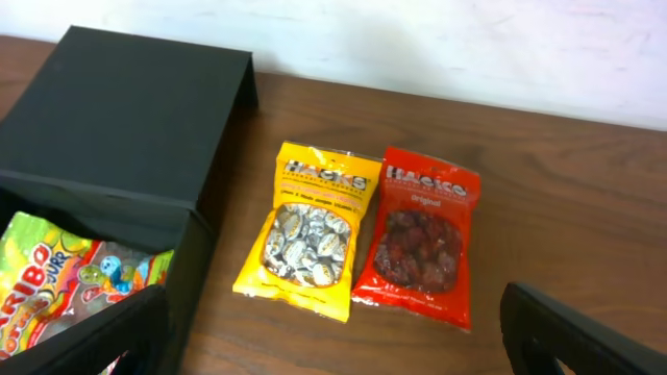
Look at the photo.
Query: Where is the red packet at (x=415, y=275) left-right relative to the gripper fingers, and how far, in inches? Tell me briefly.
Result: Close to 3.1 in right.
Query: What forward distance along the tool axis separates the fingertips from the red packet, in inches? Tell me briefly.
Result: I'd say 7.3 in.
